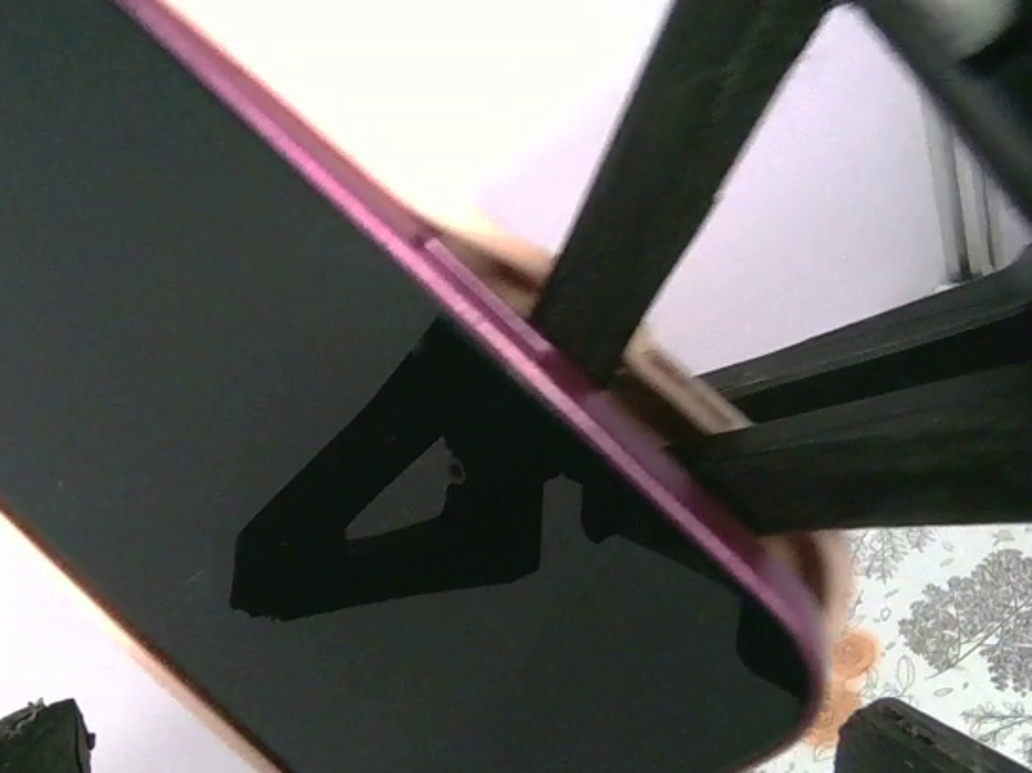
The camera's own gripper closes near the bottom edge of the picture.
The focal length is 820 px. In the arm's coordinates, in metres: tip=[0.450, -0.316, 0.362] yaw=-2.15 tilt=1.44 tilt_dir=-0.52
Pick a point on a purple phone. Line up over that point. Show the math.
Purple phone: at (396, 548)
Spot straight below the gripper: (458, 749)
Gap right in the picture ~ 0.005 m (as if seen from straight overhead; perspective puts the point's pixel left of the landing spot)
Gap up in the picture ~ 0.007 m
Picture right, in the arm's axes = (cos(yaw), sin(yaw)) = (cos(-2.15), sin(-2.15)) = (-0.547, -0.837)
Picture up, in the arm's axes = (-sin(yaw), cos(yaw)) = (0.837, -0.547)
Move = gap right * picture right + gap up * picture up = 0.005 * (-0.547, -0.837) + 0.007 * (0.837, -0.547) = (0.003, -0.008) m
New position = tip + move = (0.450, -0.316) + (0.003, -0.008) = (0.453, -0.324) m
Length of the move = sqrt(0.003**2 + (-0.008)**2) = 0.009 m
Already lined up (within 0.02 m)? 0.009 < 0.02, so yes
